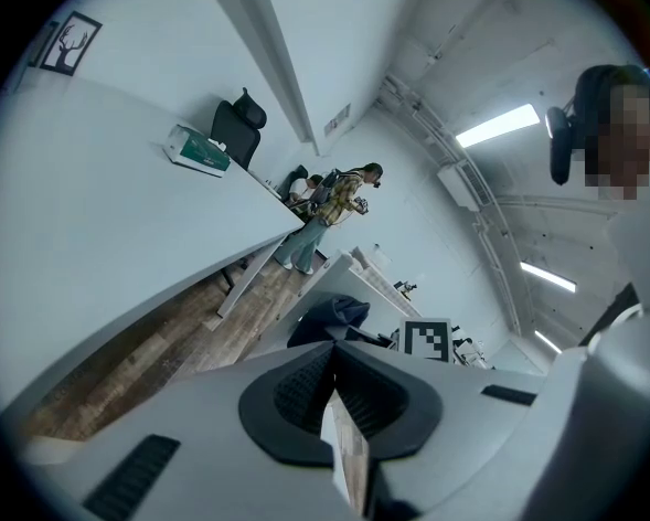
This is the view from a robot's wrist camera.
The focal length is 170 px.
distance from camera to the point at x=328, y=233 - 307 cm.
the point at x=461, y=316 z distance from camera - 343 cm.
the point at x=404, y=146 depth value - 256 cm.
